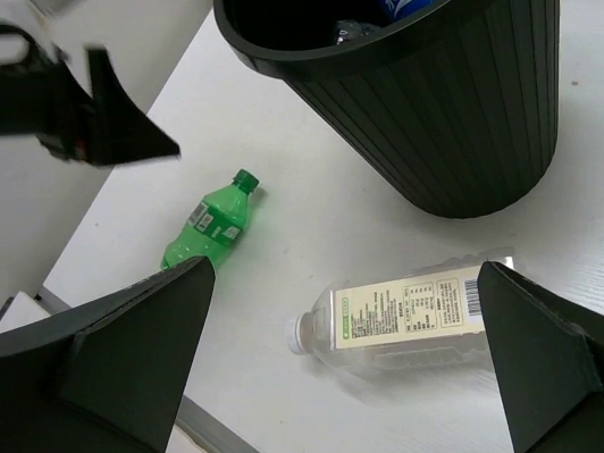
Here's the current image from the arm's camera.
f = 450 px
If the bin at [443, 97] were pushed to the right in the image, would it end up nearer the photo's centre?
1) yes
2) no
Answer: 2)
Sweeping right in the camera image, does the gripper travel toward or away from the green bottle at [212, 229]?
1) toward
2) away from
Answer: 2)
